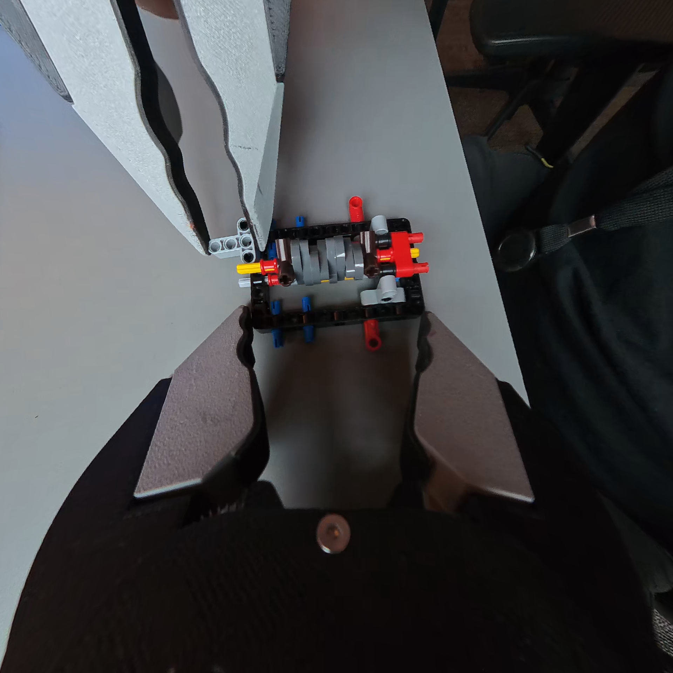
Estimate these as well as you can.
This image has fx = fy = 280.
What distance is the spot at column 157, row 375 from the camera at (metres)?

0.141 m

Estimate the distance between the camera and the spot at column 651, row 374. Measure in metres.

0.155 m

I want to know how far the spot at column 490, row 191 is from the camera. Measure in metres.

0.295 m

